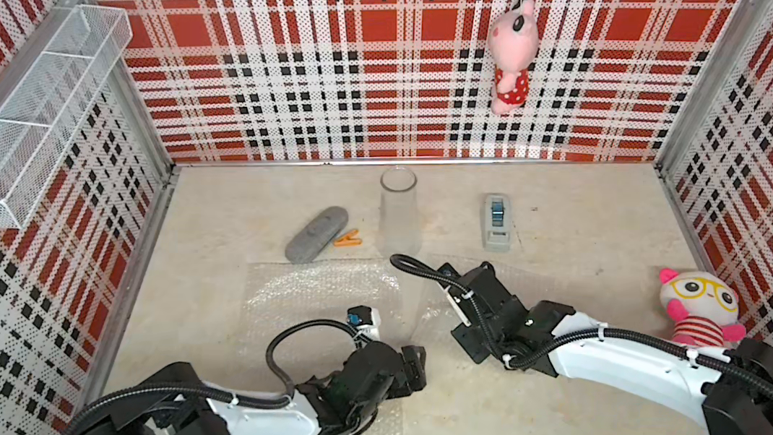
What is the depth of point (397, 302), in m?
0.992
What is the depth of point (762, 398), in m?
0.499
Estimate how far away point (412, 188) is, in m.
0.930
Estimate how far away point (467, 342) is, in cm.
79.4
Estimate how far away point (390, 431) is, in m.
0.850
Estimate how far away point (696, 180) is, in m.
1.166
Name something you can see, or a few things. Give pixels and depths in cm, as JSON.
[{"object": "grey oval case", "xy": [313, 239], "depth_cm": 106.1}]
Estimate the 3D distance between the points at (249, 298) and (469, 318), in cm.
48.5
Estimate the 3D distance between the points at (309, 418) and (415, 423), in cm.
30.1
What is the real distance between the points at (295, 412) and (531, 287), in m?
0.560
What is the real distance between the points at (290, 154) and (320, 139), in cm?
8.7
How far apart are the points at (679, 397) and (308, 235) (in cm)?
74.0
